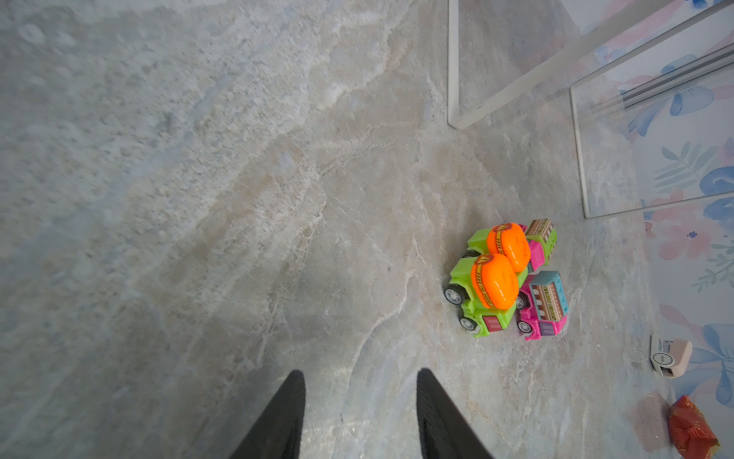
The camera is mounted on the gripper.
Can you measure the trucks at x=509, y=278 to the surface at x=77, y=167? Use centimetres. 19.9 centimetres
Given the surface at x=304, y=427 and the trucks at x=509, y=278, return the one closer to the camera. the surface at x=304, y=427
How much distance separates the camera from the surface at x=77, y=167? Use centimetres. 8.5 centimetres
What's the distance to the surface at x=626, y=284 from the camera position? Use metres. 0.417 metres
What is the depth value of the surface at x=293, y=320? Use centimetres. 11.6 centimetres
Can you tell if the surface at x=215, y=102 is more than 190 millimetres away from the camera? no
